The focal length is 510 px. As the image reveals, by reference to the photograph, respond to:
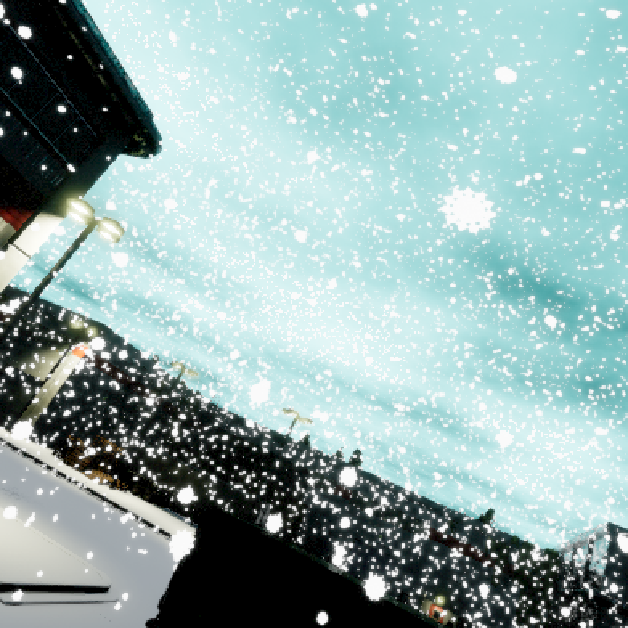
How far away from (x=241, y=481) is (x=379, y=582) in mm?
52411

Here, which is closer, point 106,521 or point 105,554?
point 105,554

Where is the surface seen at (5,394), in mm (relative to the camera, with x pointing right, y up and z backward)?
(-27103, -6518, -50019)

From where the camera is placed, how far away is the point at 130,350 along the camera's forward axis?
5454 cm

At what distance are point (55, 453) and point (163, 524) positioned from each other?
13941 mm

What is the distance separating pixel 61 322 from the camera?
51.9 m

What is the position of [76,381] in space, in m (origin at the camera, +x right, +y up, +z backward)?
(-21.16, -5.51, -50.04)

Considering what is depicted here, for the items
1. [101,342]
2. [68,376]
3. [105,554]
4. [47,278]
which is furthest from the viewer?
[68,376]

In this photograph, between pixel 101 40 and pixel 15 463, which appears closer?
pixel 101 40

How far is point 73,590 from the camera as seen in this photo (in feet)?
52.0

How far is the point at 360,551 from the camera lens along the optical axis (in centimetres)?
5777

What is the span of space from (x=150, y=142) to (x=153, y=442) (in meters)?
49.4

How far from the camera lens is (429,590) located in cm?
5440

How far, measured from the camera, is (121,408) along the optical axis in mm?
56797

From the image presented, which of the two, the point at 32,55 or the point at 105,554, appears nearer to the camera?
the point at 32,55

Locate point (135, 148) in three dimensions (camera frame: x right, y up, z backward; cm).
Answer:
(-737, 709, -2152)

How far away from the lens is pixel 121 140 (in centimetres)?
2067

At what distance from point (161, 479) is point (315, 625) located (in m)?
43.3

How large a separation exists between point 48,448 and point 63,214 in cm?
3541

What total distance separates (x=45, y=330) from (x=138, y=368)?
9659mm

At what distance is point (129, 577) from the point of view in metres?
20.8

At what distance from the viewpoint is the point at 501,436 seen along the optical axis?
18.7 ft

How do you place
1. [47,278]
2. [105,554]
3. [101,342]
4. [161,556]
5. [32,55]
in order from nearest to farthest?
[101,342], [32,55], [47,278], [105,554], [161,556]
